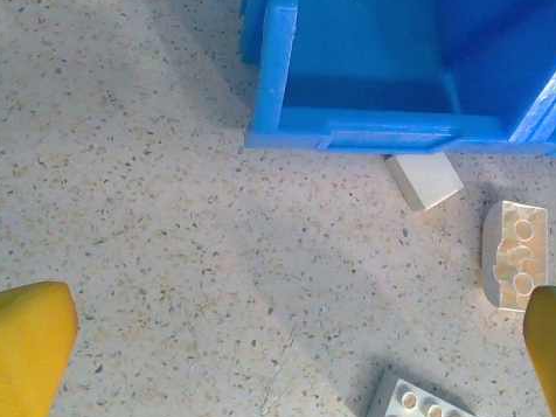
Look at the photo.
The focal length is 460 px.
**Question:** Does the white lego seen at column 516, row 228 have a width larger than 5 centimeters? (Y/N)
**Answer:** N.

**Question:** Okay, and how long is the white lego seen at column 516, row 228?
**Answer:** 6.3 centimeters.

